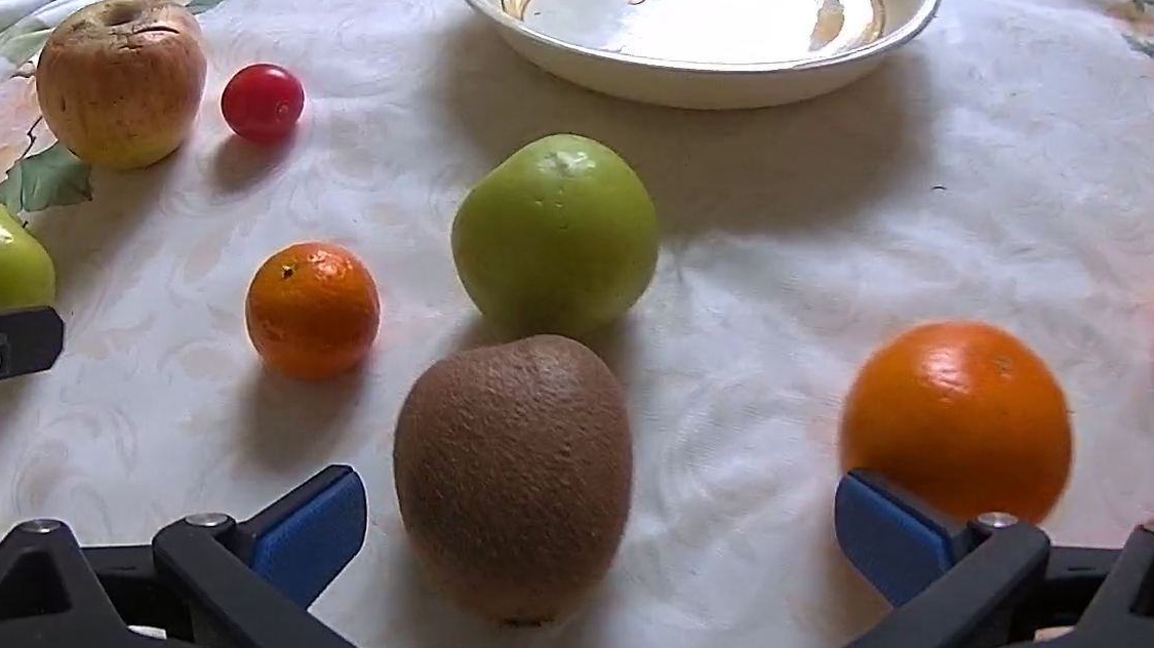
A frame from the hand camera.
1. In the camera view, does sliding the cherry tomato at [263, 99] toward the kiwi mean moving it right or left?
Right.
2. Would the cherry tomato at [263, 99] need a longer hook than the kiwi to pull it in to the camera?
Yes.
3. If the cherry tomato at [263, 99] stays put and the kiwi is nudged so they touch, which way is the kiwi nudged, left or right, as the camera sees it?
Left.
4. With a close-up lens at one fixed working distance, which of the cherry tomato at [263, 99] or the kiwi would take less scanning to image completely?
The cherry tomato.
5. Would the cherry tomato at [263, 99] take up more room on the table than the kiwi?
No.
